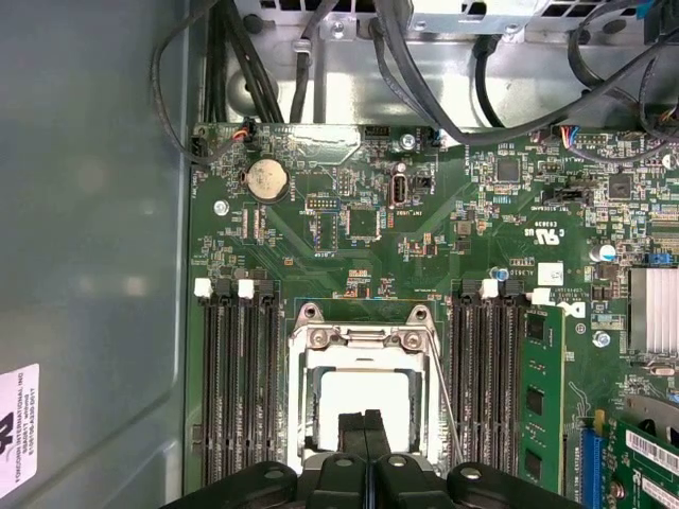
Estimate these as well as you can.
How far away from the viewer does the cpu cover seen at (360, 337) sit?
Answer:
207 millimetres
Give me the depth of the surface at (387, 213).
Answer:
214 millimetres
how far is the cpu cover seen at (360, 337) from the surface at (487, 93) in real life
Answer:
148 millimetres
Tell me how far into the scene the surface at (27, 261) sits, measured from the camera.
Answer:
106 millimetres
